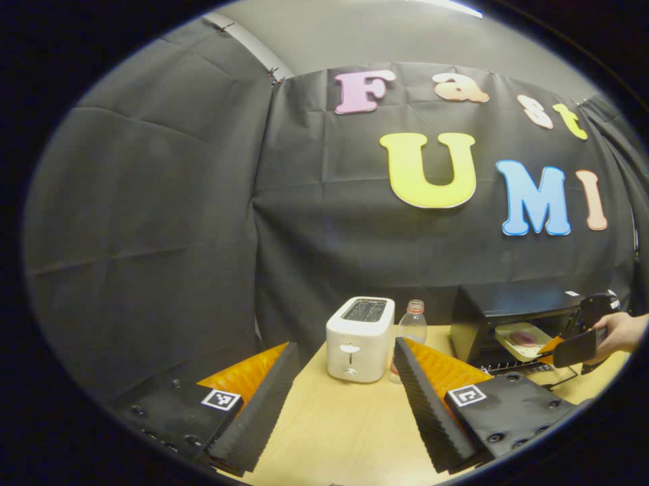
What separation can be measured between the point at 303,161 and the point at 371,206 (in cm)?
34.5

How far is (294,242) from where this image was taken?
0.810 m

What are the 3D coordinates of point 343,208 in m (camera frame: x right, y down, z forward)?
(0.065, -0.137, 0.752)

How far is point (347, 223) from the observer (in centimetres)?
75.1

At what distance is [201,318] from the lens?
578 millimetres

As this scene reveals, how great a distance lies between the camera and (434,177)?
656mm

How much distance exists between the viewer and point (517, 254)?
545 millimetres

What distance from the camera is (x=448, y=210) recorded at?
2.095 feet

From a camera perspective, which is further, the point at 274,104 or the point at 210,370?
the point at 274,104

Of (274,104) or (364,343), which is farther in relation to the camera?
(274,104)

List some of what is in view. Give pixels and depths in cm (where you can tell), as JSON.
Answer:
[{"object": "clear bottle", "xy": [411, 331]}, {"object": "dish", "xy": [519, 337]}, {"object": "oven", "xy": [508, 313], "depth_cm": 29.4}, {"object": "white toaster", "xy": [359, 337], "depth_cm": 38.9}]

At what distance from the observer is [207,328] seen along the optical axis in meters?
0.587

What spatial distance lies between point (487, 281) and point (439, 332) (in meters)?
0.269

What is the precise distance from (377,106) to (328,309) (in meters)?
0.973

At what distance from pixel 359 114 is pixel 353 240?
60.1 cm

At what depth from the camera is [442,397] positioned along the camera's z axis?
0.194 feet

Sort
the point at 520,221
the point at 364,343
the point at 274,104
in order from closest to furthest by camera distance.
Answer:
1. the point at 364,343
2. the point at 520,221
3. the point at 274,104

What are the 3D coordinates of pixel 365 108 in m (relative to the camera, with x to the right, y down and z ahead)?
(0.161, -0.659, 0.747)
